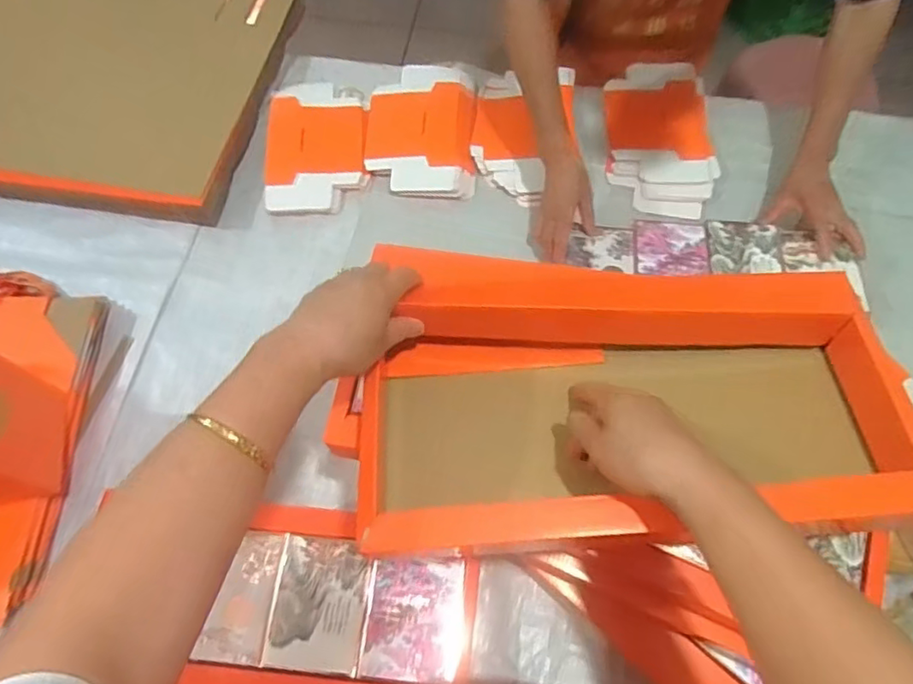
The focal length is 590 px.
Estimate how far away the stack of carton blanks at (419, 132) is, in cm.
92.2
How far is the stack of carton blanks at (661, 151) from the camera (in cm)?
91.2
